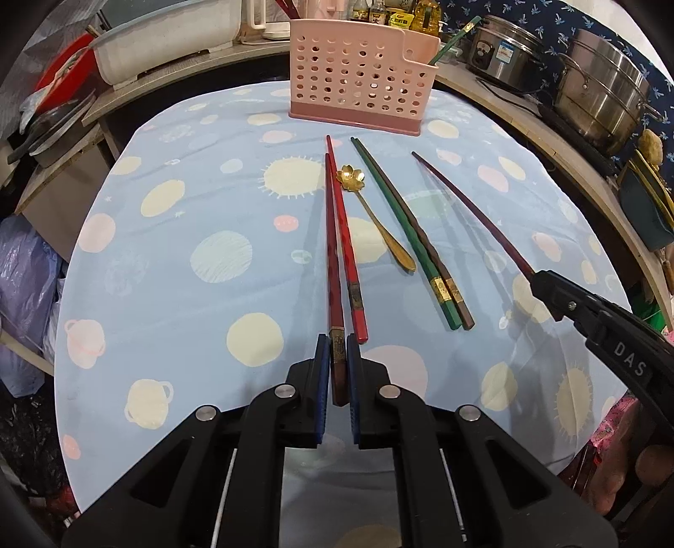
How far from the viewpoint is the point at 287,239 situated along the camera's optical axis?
19.1 centimetres

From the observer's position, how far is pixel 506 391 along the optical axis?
13.8 centimetres

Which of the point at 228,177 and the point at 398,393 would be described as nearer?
the point at 398,393

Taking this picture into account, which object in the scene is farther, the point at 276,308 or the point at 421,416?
the point at 276,308

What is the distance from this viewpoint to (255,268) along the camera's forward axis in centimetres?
17.5

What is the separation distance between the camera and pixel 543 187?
0.954ft

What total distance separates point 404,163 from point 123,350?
0.31 m

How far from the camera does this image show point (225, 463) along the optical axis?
0.176 feet

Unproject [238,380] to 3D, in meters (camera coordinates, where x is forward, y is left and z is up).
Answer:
(0.135, 0.058, -0.062)

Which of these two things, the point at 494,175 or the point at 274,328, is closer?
the point at 274,328

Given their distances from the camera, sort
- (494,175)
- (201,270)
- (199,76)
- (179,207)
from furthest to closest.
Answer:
(199,76) → (494,175) → (179,207) → (201,270)

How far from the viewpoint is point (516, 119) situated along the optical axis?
0.38 meters

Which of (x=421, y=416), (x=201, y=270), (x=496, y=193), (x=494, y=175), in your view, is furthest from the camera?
(x=494, y=175)

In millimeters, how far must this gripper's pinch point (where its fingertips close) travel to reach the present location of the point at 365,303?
45

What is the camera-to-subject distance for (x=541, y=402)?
132mm

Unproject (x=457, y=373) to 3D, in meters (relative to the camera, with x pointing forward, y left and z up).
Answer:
(0.146, -0.077, -0.064)

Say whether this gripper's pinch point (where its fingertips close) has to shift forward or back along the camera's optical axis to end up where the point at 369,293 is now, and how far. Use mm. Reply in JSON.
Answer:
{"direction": "forward", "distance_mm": 42}

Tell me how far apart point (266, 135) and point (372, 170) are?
13.8cm

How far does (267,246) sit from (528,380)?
22.2 centimetres

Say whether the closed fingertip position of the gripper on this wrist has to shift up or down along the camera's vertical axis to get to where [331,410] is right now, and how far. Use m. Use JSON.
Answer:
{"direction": "down", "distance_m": 0.041}

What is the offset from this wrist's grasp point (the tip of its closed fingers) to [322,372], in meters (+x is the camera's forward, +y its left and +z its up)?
(-0.044, 0.005, 0.000)

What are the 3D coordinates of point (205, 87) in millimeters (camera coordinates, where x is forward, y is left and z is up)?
(449, 322, 453)

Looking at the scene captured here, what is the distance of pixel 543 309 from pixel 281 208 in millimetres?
247

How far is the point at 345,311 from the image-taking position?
0.538 ft

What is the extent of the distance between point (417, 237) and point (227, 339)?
0.16 m

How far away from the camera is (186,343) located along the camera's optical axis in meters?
0.14

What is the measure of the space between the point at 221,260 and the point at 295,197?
0.276 ft
